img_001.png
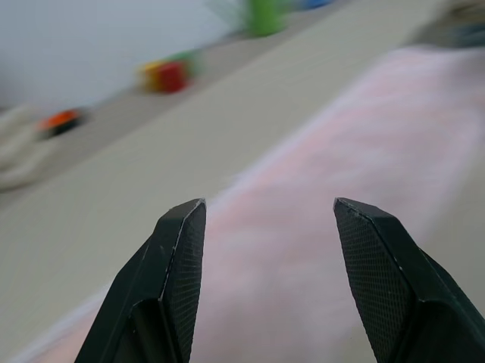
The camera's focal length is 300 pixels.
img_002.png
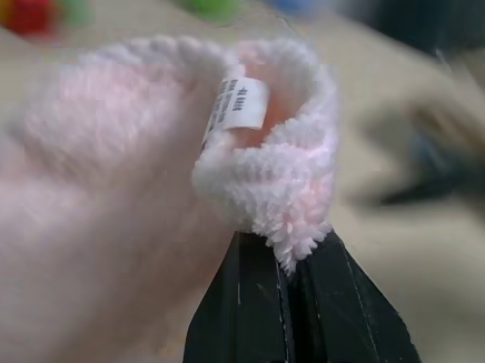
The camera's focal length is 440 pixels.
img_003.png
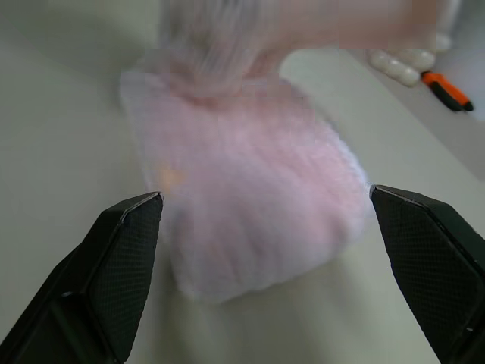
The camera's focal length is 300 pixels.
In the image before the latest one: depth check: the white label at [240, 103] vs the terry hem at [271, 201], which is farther white label
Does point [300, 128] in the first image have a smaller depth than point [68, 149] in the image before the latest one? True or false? False
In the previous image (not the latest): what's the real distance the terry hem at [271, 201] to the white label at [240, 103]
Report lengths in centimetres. 3.4
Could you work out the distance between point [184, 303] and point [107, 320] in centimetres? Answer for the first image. 1.9
